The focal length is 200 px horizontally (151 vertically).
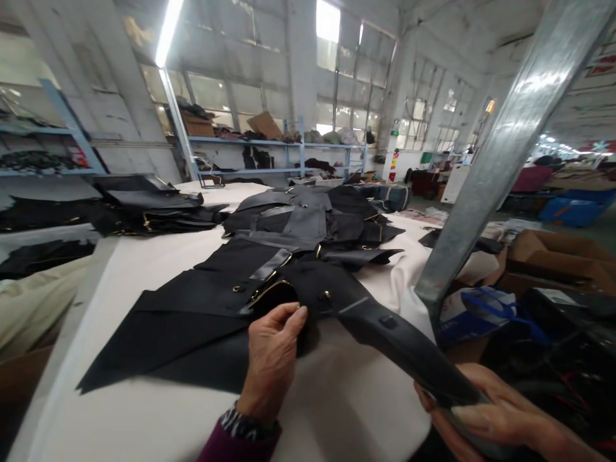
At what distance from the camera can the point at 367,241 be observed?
702 millimetres

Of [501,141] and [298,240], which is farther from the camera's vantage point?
[298,240]

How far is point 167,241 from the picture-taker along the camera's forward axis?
819 mm

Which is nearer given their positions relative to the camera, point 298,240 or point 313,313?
point 313,313

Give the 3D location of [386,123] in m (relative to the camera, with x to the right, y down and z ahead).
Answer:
(2.141, -3.828, 5.324)

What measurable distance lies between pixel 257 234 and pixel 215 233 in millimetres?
296

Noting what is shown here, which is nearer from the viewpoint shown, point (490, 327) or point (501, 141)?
point (501, 141)

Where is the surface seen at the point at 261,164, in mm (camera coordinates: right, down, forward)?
(-899, -1737, 4077)

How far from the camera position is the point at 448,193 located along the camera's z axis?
35.1 centimetres

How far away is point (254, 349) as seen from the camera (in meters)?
0.216

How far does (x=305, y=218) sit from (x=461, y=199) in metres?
0.502

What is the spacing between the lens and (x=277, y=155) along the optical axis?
4087 mm

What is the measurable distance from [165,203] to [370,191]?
1796 mm

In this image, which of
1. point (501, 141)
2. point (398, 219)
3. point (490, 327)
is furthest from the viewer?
point (398, 219)

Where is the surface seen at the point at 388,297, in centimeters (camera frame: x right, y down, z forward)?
(18.6, 20.3, 43.9)

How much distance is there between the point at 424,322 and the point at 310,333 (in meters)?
0.236

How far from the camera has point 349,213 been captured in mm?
794

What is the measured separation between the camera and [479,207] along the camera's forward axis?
0.291 metres

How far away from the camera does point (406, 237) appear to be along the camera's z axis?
29.43 inches

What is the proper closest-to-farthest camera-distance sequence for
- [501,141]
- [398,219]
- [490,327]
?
[501,141], [490,327], [398,219]

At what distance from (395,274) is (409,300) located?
0.091 metres

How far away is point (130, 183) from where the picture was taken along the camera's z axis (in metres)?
0.986

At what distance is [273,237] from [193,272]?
0.852 feet
